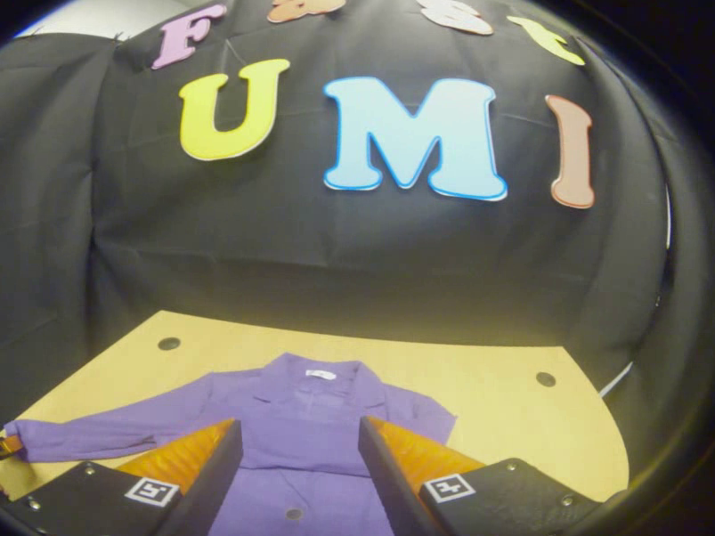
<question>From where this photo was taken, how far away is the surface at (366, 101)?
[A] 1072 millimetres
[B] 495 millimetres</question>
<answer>B</answer>
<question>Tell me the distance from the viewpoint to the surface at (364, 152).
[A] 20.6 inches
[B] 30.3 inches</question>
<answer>A</answer>
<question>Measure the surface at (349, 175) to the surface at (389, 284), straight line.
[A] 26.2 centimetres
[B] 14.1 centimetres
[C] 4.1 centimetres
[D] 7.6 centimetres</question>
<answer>A</answer>
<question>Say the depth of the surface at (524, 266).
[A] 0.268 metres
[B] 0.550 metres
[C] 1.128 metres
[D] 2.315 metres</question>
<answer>B</answer>
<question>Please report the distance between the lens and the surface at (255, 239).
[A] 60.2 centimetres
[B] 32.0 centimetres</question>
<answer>A</answer>
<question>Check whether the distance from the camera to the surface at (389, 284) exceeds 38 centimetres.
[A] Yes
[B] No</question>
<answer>A</answer>
